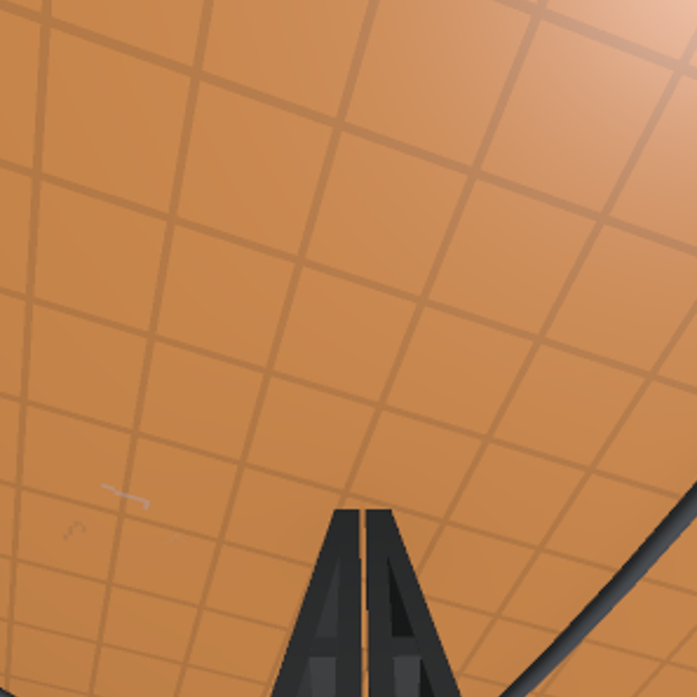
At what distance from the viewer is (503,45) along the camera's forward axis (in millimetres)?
79

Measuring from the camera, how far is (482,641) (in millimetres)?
119

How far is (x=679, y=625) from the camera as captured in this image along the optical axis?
0.375 ft

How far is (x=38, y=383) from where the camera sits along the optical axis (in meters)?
0.100
